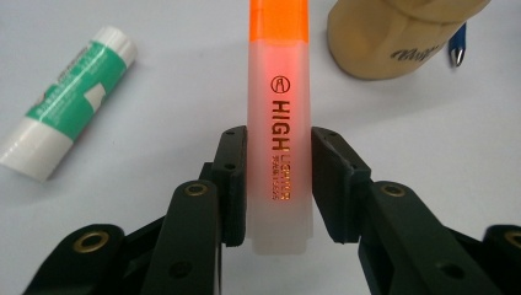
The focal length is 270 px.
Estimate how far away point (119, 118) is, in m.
0.166
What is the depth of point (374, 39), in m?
0.172
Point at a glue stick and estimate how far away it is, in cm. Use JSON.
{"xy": [35, 148], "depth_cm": 13.2}
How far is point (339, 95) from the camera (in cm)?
20.0
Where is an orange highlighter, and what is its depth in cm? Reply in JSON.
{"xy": [279, 125], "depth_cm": 9.1}
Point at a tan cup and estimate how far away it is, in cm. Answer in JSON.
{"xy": [387, 33], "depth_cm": 16.5}
